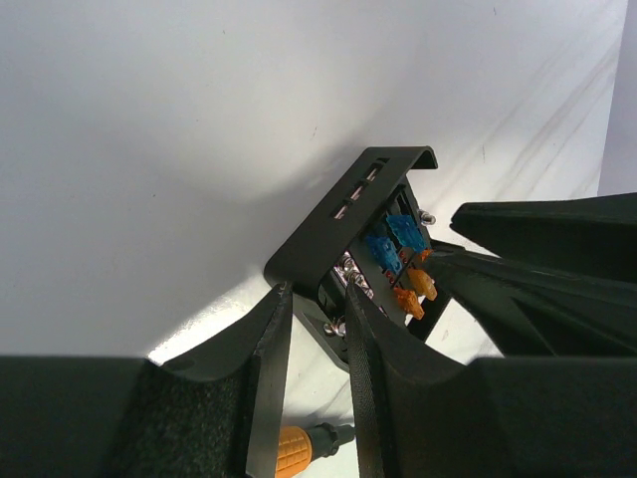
- forward reach from the fingertips to the blue fuse at <405, 231> (mm): 29
- forward reach from the fingertips to the small orange fuse at <408, 299> (mm): 14
- left or right from the gripper to the small orange fuse at <408, 299>: right
- sideways move to the blue fuse at <405, 231> (mm): right: 44
